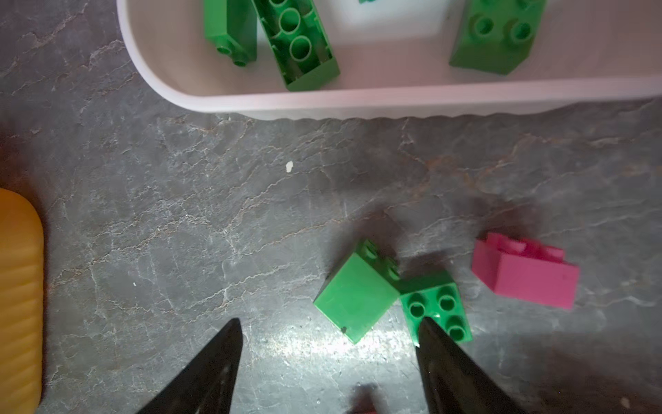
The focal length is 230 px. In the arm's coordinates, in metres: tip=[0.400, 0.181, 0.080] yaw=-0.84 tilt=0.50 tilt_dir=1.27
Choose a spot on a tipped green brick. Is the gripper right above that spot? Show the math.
Tipped green brick: at (356, 292)
Spot straight below the gripper: (341, 295)
Offset right in the picture ≈ 0.008 m
Offset up in the picture ≈ 0.003 m
Picture right, in the arm's axes = (cos(yaw), sin(yaw)) = (cos(-0.84), sin(-0.84)) = (0.667, -0.745)
Picture up, in the arm's axes = (-sin(yaw), cos(yaw)) = (0.745, 0.667)
Move = offset right * picture right + offset up * picture up = 0.008 * (0.667, -0.745) + 0.003 * (0.745, 0.667) = (0.008, -0.004) m
New position = tip + move = (0.400, 0.181) + (0.008, -0.004) = (0.408, 0.177) m
Distance to move = sqrt(0.008^2 + (-0.004)^2) = 0.009 m
Lined up (within 0.02 m)? 0.009 < 0.02, so yes
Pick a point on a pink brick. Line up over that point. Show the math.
Pink brick: at (527, 274)
Spot straight below the gripper: (341, 295)
Offset right in the picture ≈ 0.087 m
Offset up in the picture ≈ 0.017 m
Picture right, in the arm's axes = (cos(yaw), sin(yaw)) = (cos(-0.84), sin(-0.84)) = (0.667, -0.745)
Picture up, in the arm's axes = (-sin(yaw), cos(yaw)) = (0.745, 0.667)
Move = offset right * picture right + offset up * picture up = 0.087 * (0.667, -0.745) + 0.017 * (0.745, 0.667) = (0.071, -0.053) m
New position = tip + move = (0.400, 0.181) + (0.071, -0.053) = (0.471, 0.128) m
Distance to move = sqrt(0.071^2 + (-0.053)^2) = 0.089 m
Already lined up (within 0.02 m)? 0.089 >= 0.02, so no
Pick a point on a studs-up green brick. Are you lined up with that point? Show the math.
Studs-up green brick: at (435, 304)
Spot straight below the gripper: (341, 295)
Offset right in the picture ≈ 0.051 m
Offset up in the picture ≈ -0.005 m
Picture right, in the arm's axes = (cos(yaw), sin(yaw)) = (cos(-0.84), sin(-0.84)) = (0.667, -0.745)
Picture up, in the arm's axes = (-sin(yaw), cos(yaw)) = (0.745, 0.667)
Move = offset right * picture right + offset up * picture up = 0.051 * (0.667, -0.745) + (-0.005) * (0.745, 0.667) = (0.030, -0.041) m
New position = tip + move = (0.400, 0.181) + (0.030, -0.041) = (0.430, 0.140) m
Distance to move = sqrt(0.030^2 + (-0.041)^2) = 0.051 m
Lined up (within 0.02 m)? 0.051 >= 0.02, so no
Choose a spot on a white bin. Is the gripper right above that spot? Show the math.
White bin: at (358, 102)
Spot straight below the gripper: (341, 295)
Offset right in the picture ≈ 0.013 m
Offset up in the picture ≈ 0.085 m
Picture right, in the arm's axes = (cos(yaw), sin(yaw)) = (cos(-0.84), sin(-0.84)) = (0.667, -0.745)
Picture up, in the arm's axes = (-sin(yaw), cos(yaw)) = (0.745, 0.667)
Move = offset right * picture right + offset up * picture up = 0.013 * (0.667, -0.745) + 0.085 * (0.745, 0.667) = (0.072, 0.047) m
New position = tip + move = (0.400, 0.181) + (0.072, 0.047) = (0.472, 0.228) m
Distance to move = sqrt(0.072^2 + 0.047^2) = 0.086 m
Lined up (within 0.02 m)? 0.086 >= 0.02, so no
